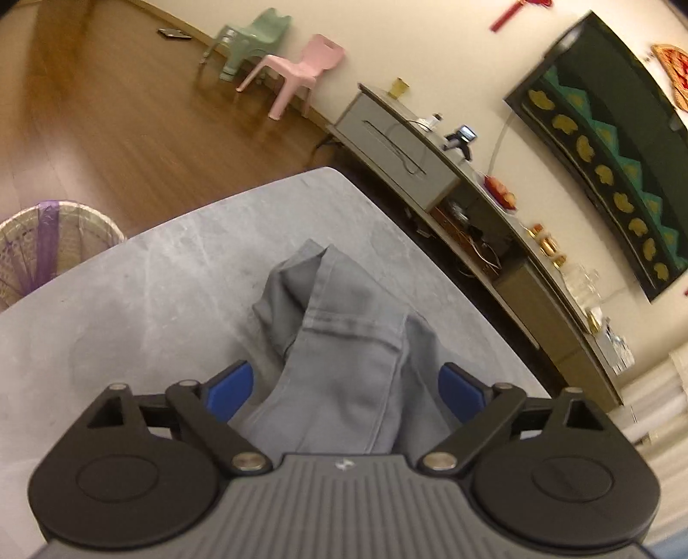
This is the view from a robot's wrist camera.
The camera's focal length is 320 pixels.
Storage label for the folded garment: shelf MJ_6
Estimate how far from the lens the grey marble table near column 127, row 280 is. In inches, please. Use a full sentence.
Answer:
The picture puts the grey marble table near column 127, row 280 at a depth of 7.3 inches.
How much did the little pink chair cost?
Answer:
The photo can't tell us that.
What's the depth of point column 271, row 205 in this frame, in inches? Use a full sentence.
Answer:
The distance between the lens and point column 271, row 205 is 12.9 inches.
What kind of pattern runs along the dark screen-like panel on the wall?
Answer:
It has a green zigzag band with a row of yellowish rounded shapes beside it.
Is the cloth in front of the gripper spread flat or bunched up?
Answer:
It is bunched up in a crumpled heap.
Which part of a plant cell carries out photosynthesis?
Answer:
The chloroplast
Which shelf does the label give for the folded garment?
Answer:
The label says it goes on shelf MJ_6.
